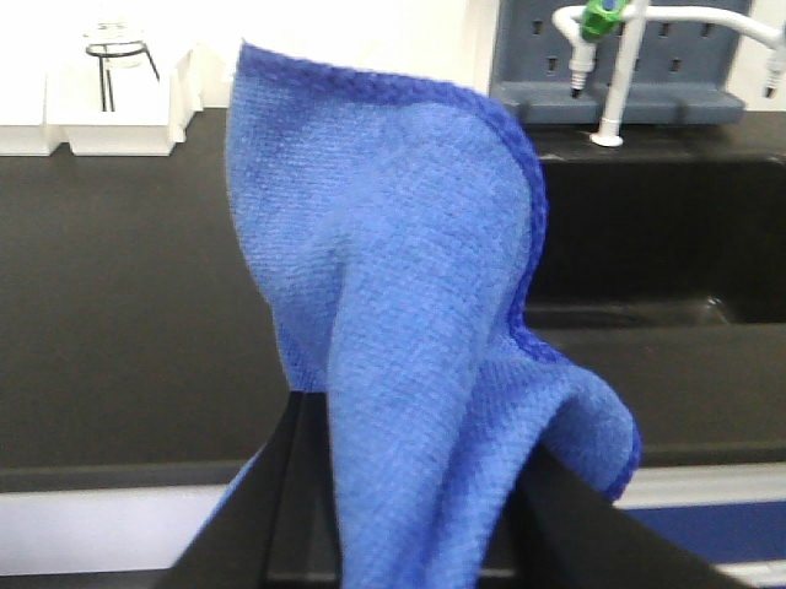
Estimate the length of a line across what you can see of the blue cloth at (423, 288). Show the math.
Real span ≈ 7.5 cm
Endpoints: (357, 71), (494, 522)
Span in the image = √((494 - 357)² + (522 - 71)²) = 471 px
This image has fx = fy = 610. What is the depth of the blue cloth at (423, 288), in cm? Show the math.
Distance from the camera = focal length · real span / span in the image = 610 · 7.5 / 471 = 9.7 cm
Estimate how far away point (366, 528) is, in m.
0.080
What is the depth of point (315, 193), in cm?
11.1
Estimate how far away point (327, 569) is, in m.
0.075
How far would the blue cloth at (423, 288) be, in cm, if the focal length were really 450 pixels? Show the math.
Distance from the camera = focal length · real span / span in the image = 450 · 7.5 / 471 = 7.2 cm
